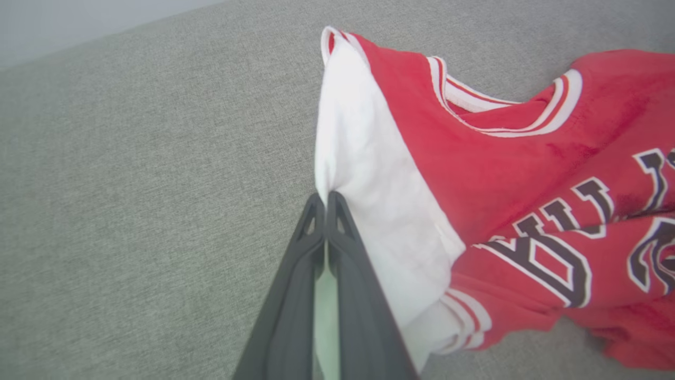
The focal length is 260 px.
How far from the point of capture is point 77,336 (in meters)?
0.133

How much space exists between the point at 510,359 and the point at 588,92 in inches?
7.22

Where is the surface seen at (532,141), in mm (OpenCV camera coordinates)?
(132, -27, 168)

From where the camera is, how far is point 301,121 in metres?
0.191

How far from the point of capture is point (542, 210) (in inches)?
5.76

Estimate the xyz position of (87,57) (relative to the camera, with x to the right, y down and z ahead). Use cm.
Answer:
(-23.9, -12.0, 23.7)

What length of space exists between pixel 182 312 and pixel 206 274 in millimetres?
22

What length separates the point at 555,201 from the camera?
14.7 centimetres

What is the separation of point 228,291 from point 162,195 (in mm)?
78

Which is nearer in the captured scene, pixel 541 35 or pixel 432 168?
pixel 432 168

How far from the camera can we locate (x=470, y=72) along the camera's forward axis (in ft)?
0.702

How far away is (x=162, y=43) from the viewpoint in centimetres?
24.0

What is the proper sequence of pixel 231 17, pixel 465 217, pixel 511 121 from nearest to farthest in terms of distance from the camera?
pixel 465 217 → pixel 511 121 → pixel 231 17

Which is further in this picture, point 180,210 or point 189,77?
point 189,77

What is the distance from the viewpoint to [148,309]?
0.457 feet

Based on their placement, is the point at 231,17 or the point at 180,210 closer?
the point at 180,210

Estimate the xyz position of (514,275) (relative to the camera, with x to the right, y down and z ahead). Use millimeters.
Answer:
(85, 45, 119)

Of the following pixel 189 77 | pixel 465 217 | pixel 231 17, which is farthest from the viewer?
pixel 231 17

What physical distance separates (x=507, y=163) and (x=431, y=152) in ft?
0.158

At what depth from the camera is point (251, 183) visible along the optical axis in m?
0.170

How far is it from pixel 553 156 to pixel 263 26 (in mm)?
263

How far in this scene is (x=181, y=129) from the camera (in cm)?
18.9
